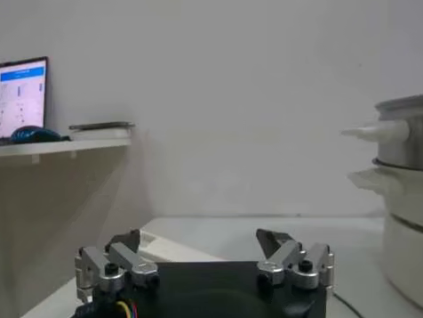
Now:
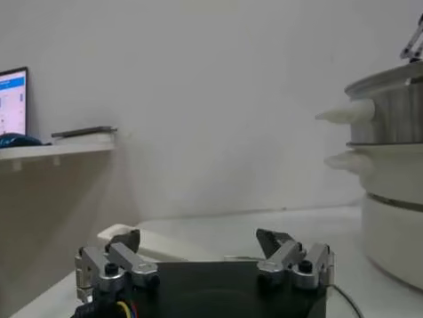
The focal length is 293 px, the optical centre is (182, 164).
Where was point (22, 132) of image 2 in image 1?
[41, 122]
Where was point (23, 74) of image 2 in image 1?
[43, 64]
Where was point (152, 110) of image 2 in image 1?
[170, 108]
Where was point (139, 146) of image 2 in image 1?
[156, 143]
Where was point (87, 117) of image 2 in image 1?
[105, 110]
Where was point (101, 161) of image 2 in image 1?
[117, 155]
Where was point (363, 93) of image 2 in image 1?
[396, 112]
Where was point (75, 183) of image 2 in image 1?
[90, 175]
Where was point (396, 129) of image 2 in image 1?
out of view
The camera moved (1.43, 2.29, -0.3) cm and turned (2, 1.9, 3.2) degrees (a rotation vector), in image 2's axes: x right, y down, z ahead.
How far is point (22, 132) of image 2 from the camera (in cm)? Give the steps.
Same point in image 1: (41, 122)
Lens distortion: small
Corrected for the turn = (41, 122) rotated by (-2, -1.9, -3.2) degrees = (28, 140)
Disparity in y = 140 - 132 = 8 px, too small to triangulate
Depth by eye ≈ 80.0 cm
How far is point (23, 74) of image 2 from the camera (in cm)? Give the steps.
Same point in image 1: (43, 64)
Lens distortion: small
Corrected for the turn = (43, 64) rotated by (-2, -1.9, -3.2) degrees = (27, 82)
Disparity in y = 82 - 74 = 8 px, too small to triangulate
Depth by eye ≈ 80.6 cm
